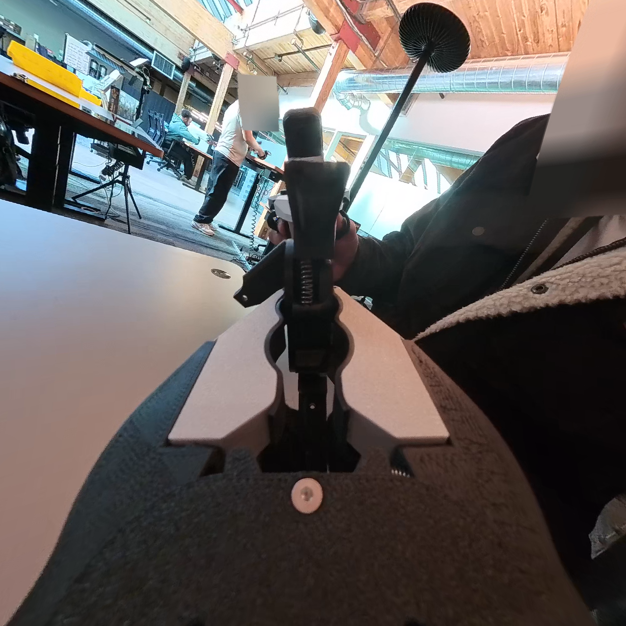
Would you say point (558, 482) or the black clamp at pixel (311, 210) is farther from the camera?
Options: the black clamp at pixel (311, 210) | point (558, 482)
point (558, 482)
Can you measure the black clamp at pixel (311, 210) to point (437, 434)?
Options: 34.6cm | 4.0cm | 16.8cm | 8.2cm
8.2cm
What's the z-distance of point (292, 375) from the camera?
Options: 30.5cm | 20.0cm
30.5cm
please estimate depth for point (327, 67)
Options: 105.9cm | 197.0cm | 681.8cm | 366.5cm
366.5cm
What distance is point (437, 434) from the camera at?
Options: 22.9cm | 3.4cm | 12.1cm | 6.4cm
6.4cm
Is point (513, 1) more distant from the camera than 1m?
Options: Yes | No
Yes
